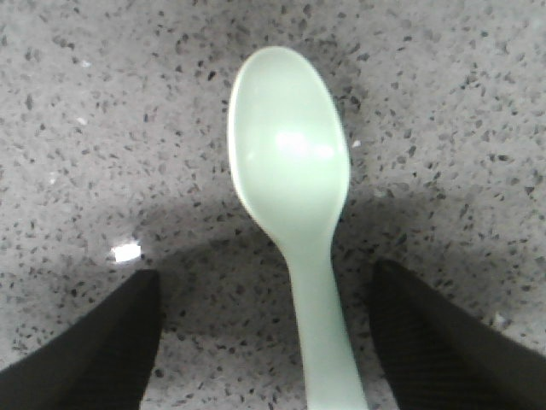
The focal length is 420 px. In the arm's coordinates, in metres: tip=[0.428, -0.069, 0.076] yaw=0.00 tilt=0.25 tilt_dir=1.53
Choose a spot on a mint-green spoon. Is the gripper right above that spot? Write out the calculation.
Mint-green spoon: at (288, 155)
Going straight down, the gripper lands at: (263, 281)
Error right in the image: about 0.006 m
Error up in the image: about 0.039 m
Image right, in the arm's axes = (cos(yaw), sin(yaw)) = (cos(0.00), sin(0.00)) = (1.000, 0.000)
Image up, in the arm's axes = (-sin(yaw), cos(yaw)) = (0.000, 1.000)
Move = error right * image right + error up * image up = 0.006 * (1.000, 0.000) + 0.039 * (0.000, 1.000) = (0.006, 0.039) m
Goal = tip + move = (0.428, -0.069) + (0.006, 0.039) = (0.434, -0.030) m
Length of the move = sqrt(0.006^2 + 0.039^2) = 0.039 m
Lined up (within 0.02 m)? 0.039 >= 0.02, so no
